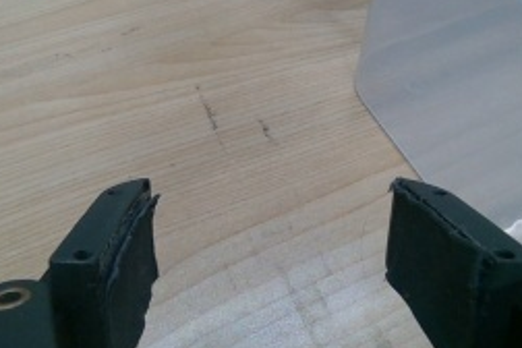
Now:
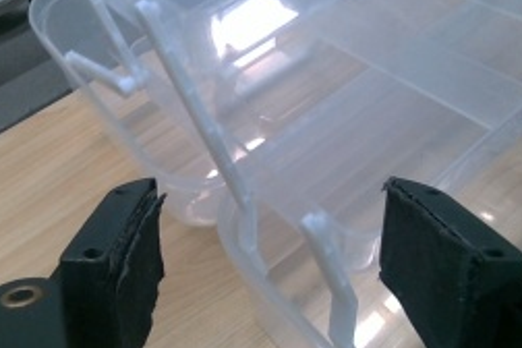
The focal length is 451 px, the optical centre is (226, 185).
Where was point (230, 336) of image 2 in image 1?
[318, 103]
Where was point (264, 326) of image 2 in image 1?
[367, 97]
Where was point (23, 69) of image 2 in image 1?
out of view
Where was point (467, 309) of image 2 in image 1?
on the gripper
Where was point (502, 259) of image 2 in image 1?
on the gripper
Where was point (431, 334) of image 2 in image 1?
on the gripper
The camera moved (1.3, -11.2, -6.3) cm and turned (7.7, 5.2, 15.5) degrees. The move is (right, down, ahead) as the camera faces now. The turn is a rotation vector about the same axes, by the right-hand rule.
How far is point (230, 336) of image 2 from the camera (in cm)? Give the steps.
Match in image 1: (318, 103)
Lens distortion: small
With the camera's turn undone = (318, 103) rotated by (-7.7, -5.2, -15.5) degrees = (259, 149)
Disparity in y = 149 − 336 = -187 px
Pixels from centre = 149 − 185 = -36 px
Depth = (focal length × move down − pixels from centre × move ahead) / disparity = (451 × (-11.2) − (-36) × (-6.3)) / (-187) = (-5051.2 − 226.8) / (-187) = -5278 / (-187) = 28.2 cm
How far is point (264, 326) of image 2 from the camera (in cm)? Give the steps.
Match in image 1: (367, 97)
Lens distortion: small
With the camera's turn undone = (367, 97) rotated by (-7.7, -5.2, -15.5) degrees = (302, 132)
Disparity in y = 132 − 326 = -194 px
Pixels from centre = 132 − 185 = -53 px
Depth = (focal length × move down − pixels from centre × move ahead) / disparity = (451 × (-11.2) − (-53) × (-6.3)) / (-194) = (-5051.2 − 333.9) / (-194) = -5385.1 / (-194) = 27.8 cm
